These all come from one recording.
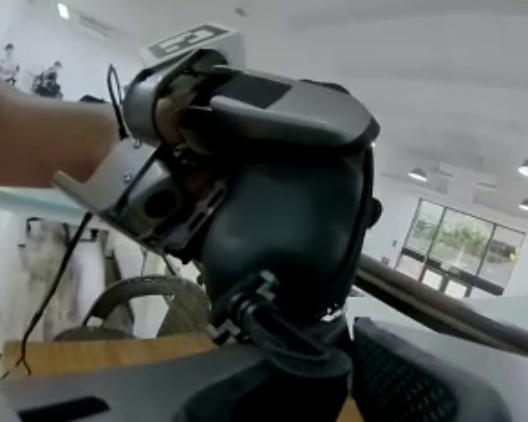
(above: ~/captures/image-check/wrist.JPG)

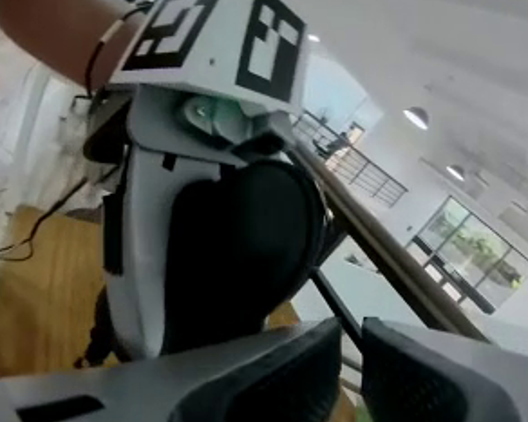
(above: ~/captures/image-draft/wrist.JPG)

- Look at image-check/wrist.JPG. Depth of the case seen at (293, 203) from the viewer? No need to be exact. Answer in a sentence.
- The camera is separated from the case seen at (293, 203) by 12 centimeters.
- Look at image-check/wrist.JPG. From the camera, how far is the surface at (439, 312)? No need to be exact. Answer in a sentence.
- The distance between the lens and the surface at (439, 312) is 47 centimeters.
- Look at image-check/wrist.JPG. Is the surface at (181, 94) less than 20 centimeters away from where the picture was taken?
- yes
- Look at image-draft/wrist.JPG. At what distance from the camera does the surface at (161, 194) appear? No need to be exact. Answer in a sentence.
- From the lens, the surface at (161, 194) is about 13 centimeters away.
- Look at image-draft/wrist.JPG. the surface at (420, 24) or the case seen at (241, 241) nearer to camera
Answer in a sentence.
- From the camera's viewpoint, the closer of the surface at (420, 24) and the case seen at (241, 241) is the case seen at (241, 241).
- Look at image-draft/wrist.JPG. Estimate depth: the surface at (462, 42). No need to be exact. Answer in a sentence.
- Relative to the camera, the surface at (462, 42) sits at a depth of 283 centimeters.
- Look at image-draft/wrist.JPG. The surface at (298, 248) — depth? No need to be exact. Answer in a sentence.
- From the look of it, the surface at (298, 248) is 13 centimeters from the camera.
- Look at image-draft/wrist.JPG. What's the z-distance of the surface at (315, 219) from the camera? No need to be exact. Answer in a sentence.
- The surface at (315, 219) has a depth from the camera of 13 centimeters.
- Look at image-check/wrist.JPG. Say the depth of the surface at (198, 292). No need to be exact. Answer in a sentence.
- The distance between the lens and the surface at (198, 292) is 98 centimeters.
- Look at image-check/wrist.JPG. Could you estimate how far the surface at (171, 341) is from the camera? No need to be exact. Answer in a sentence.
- Measured from the camera, the surface at (171, 341) is 61 centimeters away.
